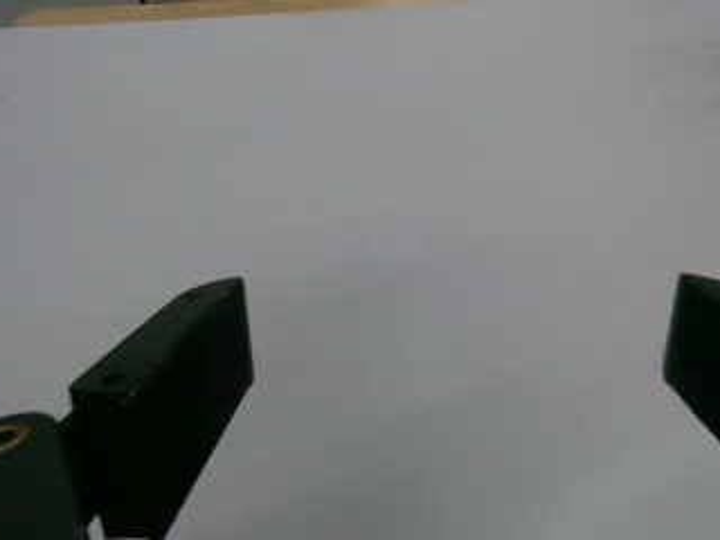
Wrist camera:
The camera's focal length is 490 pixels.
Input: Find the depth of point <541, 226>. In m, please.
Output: Approximately 0.22 metres.
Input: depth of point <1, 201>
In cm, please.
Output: I'd estimate 23 centimetres.
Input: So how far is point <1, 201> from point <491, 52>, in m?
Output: I'd say 0.31 metres.
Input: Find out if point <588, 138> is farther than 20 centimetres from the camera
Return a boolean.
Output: True
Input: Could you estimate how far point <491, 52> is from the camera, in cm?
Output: That's 35 centimetres.
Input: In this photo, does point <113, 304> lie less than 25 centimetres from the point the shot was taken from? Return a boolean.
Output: True
